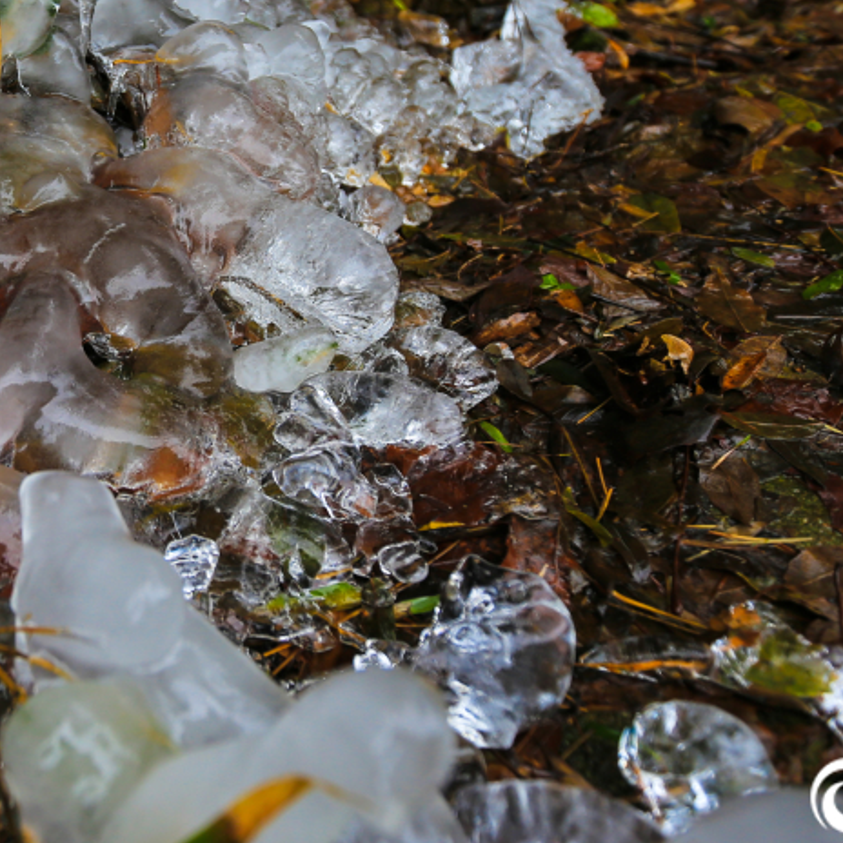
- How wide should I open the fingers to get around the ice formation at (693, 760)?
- Close to 5.7 cm.
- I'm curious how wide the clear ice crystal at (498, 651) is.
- Maybe 6.3 cm.
